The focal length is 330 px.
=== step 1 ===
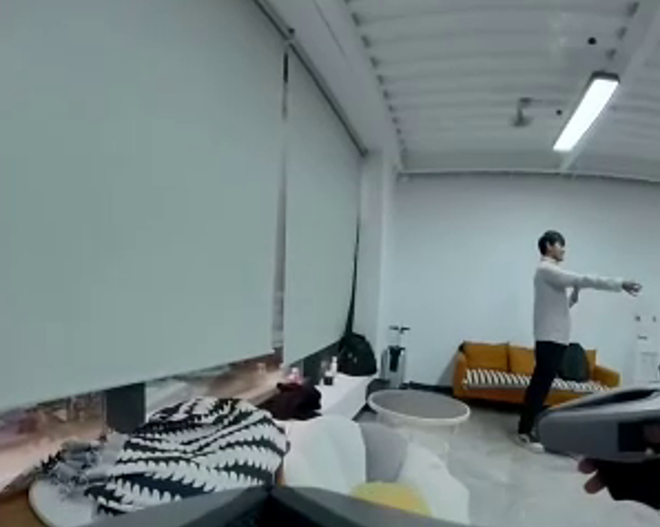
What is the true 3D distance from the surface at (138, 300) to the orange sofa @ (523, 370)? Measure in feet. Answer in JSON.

{"estimate_ft": 12.5}

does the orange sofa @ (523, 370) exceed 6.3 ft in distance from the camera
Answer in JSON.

{"estimate": true}

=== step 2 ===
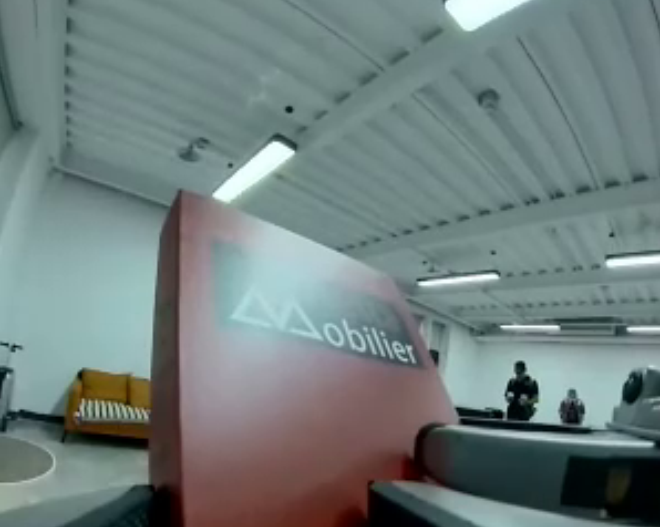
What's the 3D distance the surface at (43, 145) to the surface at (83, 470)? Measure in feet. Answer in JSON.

{"estimate_ft": 9.3}

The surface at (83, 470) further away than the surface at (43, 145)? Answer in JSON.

{"estimate": false}

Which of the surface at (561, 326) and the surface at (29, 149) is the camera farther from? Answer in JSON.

{"estimate": "surface at (561, 326)"}

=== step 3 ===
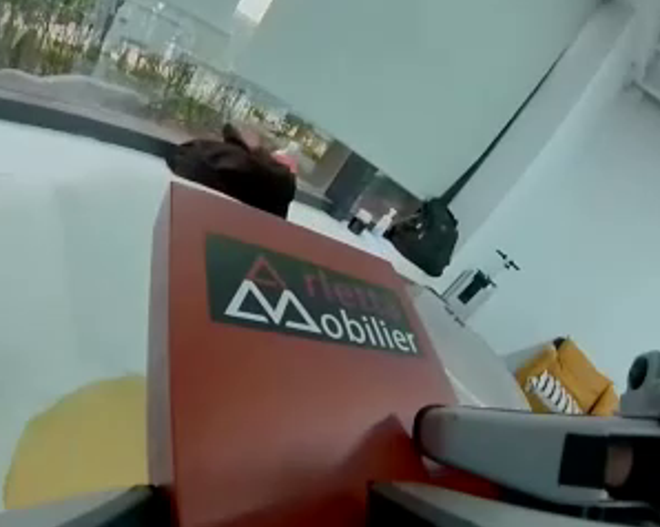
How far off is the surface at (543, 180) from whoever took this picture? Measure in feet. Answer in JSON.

{"estimate_ft": 7.7}

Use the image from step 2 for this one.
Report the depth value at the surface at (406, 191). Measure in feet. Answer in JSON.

{"estimate_ft": 10.8}

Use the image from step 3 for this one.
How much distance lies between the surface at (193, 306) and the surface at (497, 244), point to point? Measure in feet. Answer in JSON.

{"estimate_ft": 9.6}

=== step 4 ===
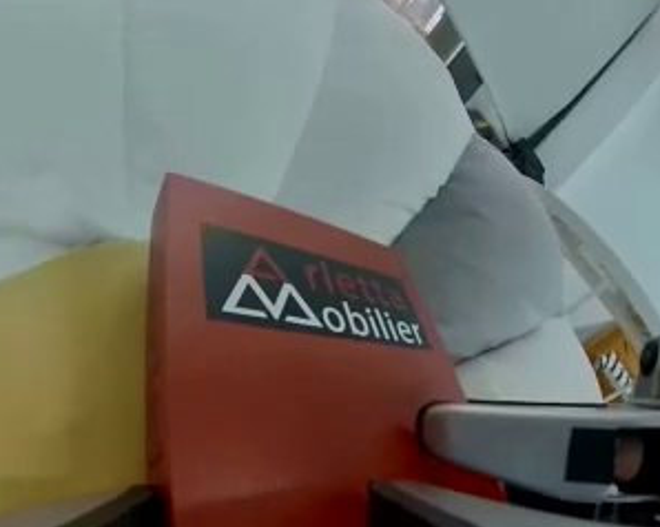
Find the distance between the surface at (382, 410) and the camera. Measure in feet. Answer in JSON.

{"estimate_ft": 0.4}

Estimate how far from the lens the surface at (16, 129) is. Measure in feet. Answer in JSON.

{"estimate_ft": 0.4}

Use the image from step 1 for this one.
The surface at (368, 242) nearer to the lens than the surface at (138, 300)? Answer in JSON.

{"estimate": false}

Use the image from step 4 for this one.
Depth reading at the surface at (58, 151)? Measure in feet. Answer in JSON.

{"estimate_ft": 0.5}

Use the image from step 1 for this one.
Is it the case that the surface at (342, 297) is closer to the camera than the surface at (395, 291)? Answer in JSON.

{"estimate": true}

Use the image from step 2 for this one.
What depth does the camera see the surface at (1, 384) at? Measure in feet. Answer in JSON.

{"estimate_ft": 6.3}

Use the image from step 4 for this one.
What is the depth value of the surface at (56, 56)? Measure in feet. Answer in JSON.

{"estimate_ft": 0.5}

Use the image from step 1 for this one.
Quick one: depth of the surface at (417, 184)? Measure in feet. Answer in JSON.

{"estimate_ft": 14.3}

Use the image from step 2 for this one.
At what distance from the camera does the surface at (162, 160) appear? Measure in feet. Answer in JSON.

{"estimate_ft": 10.3}

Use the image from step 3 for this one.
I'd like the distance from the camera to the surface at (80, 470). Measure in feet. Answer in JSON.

{"estimate_ft": 0.9}

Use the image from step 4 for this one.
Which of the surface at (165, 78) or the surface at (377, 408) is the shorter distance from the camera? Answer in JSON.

{"estimate": "surface at (377, 408)"}

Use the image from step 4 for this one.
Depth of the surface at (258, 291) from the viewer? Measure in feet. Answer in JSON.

{"estimate_ft": 0.4}

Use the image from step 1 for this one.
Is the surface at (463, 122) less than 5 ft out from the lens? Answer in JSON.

{"estimate": false}

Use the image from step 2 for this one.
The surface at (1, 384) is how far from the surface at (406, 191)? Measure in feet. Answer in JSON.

{"estimate_ft": 13.6}

